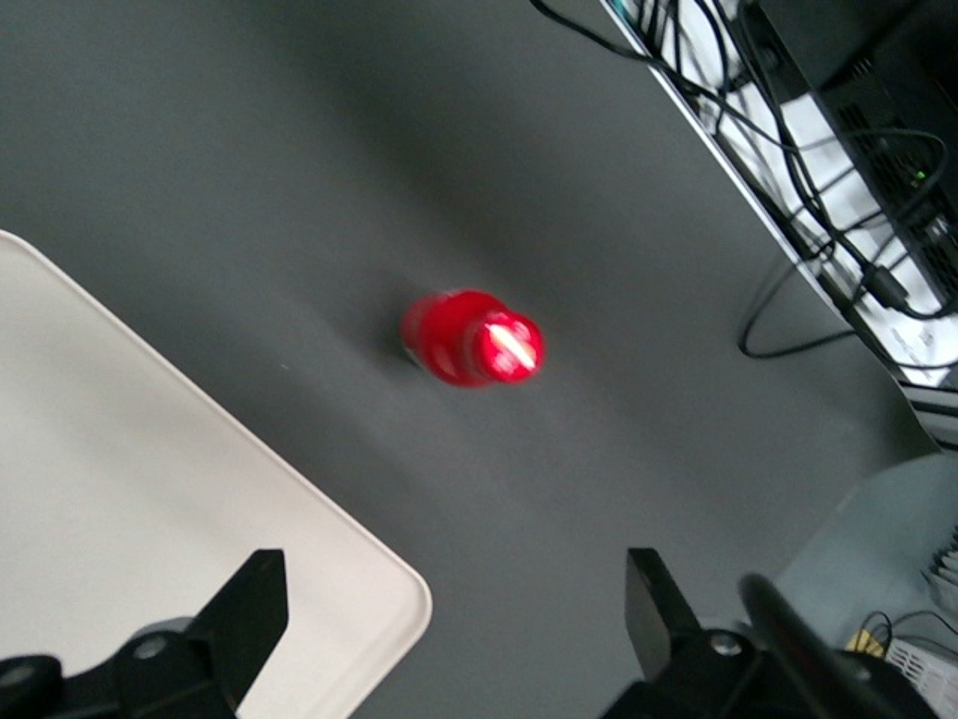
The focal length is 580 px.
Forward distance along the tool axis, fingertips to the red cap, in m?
0.074 m
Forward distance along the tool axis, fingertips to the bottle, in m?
0.101 m
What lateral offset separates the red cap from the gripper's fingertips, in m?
right by 0.019 m
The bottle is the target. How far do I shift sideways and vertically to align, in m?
right by 0.000 m, up by 0.051 m
